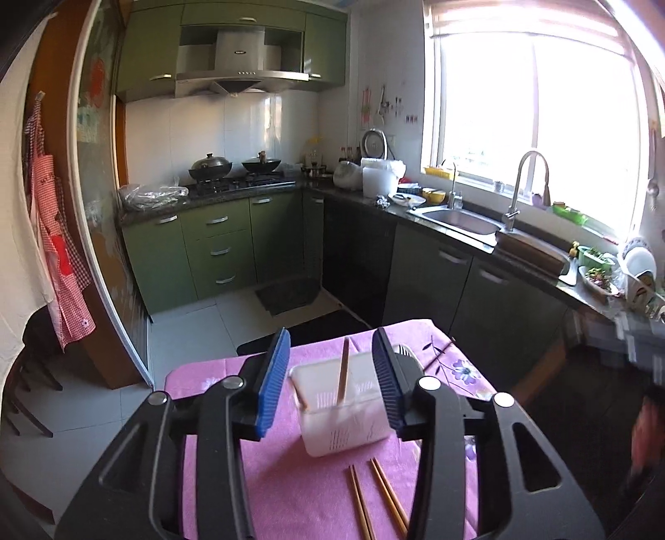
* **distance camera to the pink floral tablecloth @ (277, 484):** 25.3 centimeters
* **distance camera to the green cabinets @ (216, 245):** 159.6 centimeters
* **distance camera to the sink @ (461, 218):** 121.2 centimeters
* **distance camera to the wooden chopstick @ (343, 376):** 24.4 centimeters
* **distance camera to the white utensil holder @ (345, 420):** 24.3 centimeters
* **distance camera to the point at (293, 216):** 181.9 centimeters
